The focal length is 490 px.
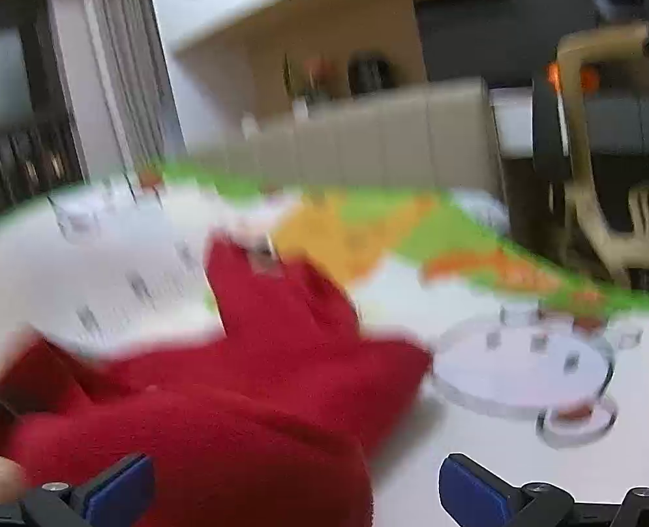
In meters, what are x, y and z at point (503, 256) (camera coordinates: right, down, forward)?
(0.295, -0.019, 0.771)

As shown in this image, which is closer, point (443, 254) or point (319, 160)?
point (443, 254)

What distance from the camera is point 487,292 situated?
63.0 centimetres

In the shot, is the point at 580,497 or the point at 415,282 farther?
the point at 415,282

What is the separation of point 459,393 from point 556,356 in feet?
0.345

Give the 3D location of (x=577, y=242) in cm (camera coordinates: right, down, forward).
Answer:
(58.2, -6.7, 101.8)

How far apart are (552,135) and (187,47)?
73.38 inches

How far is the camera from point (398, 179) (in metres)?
1.555

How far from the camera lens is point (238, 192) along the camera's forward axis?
97.1 centimetres

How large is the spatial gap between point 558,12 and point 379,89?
2.727 ft

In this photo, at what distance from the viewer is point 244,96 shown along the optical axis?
97.03 inches

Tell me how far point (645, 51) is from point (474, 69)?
3.205ft

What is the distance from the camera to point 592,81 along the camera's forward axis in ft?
3.161

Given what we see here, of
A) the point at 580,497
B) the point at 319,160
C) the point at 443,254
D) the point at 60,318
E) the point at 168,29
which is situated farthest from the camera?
the point at 168,29

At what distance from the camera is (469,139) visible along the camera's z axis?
4.598ft

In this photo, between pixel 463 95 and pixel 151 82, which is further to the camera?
pixel 151 82

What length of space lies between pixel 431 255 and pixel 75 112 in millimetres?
2577

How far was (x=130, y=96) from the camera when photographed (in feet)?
8.966

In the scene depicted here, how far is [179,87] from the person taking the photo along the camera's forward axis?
2221 mm

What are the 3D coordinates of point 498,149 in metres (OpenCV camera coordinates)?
(0.529, -0.365, 1.406)

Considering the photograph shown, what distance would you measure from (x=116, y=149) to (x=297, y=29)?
1.310 meters

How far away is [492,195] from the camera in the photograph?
1.415 metres

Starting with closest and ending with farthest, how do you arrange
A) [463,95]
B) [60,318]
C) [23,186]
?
[60,318] → [463,95] → [23,186]
